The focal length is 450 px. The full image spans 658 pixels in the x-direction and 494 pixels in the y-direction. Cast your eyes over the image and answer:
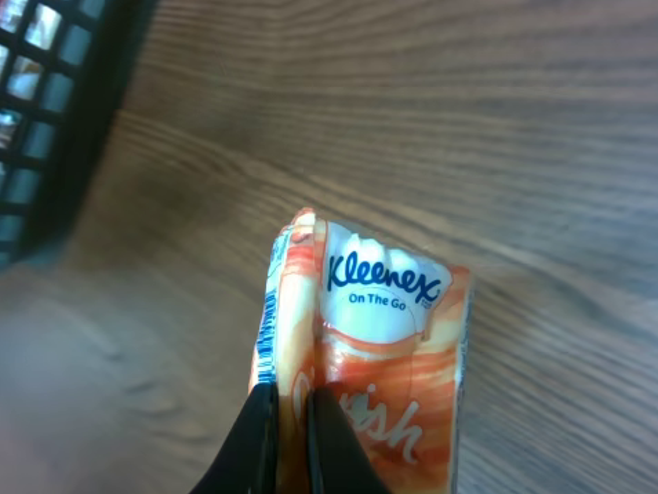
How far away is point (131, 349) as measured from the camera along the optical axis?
305 mm

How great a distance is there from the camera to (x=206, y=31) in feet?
1.039

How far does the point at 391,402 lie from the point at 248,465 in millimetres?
46

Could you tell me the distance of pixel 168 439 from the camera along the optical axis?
0.905ft

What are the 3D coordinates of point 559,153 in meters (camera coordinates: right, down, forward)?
(0.097, -0.039, 0.194)

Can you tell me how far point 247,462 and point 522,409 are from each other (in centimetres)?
15.7

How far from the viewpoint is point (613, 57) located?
0.190m

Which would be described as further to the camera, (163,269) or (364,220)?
(163,269)

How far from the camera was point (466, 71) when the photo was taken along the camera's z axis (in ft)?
0.719

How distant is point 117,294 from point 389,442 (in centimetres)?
27.9

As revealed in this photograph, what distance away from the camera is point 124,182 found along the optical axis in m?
0.336

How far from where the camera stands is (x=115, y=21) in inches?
12.79

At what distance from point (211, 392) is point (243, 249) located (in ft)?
0.290

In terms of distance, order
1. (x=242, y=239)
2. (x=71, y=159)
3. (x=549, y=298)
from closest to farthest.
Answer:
(x=549, y=298)
(x=242, y=239)
(x=71, y=159)

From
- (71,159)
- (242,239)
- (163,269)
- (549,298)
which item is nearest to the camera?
(549,298)

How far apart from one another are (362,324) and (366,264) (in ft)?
0.045

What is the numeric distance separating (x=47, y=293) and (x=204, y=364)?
0.194m

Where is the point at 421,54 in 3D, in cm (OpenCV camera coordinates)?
(4.7, -9.9, 23.2)

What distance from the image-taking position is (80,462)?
31.5 centimetres

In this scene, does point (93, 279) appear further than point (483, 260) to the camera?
Yes

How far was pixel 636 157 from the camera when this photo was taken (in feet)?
0.593

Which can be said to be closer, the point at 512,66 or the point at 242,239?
the point at 512,66

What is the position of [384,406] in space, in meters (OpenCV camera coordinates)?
(0.012, 0.035, 0.099)
